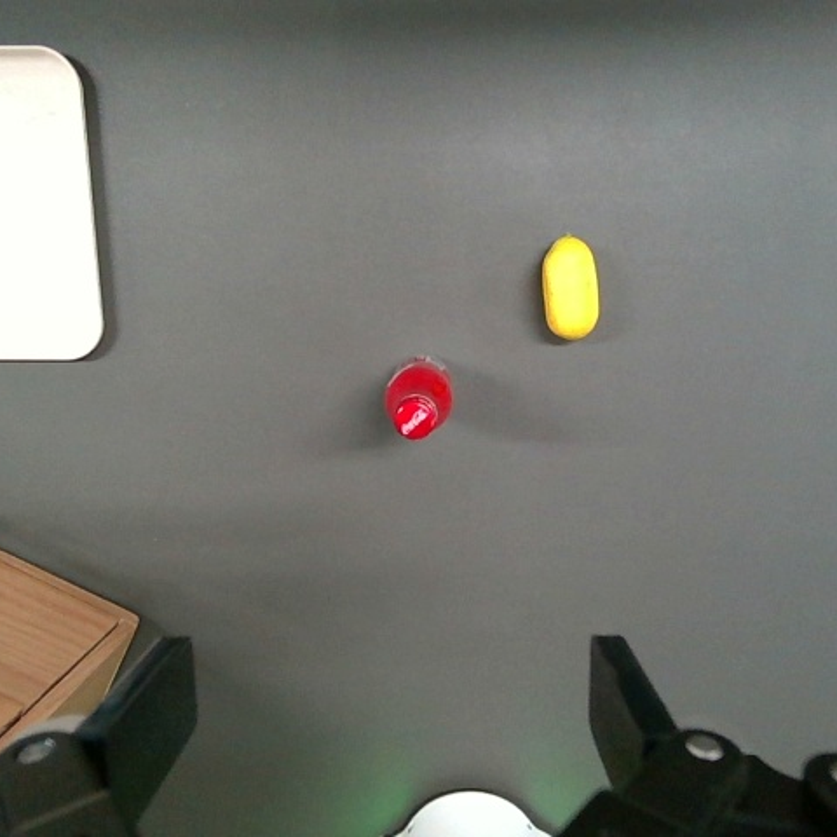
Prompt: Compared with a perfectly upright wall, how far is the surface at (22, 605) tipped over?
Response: 7°.

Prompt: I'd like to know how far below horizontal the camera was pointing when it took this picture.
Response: 79°.

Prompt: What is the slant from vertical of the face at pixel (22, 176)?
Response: 90°.

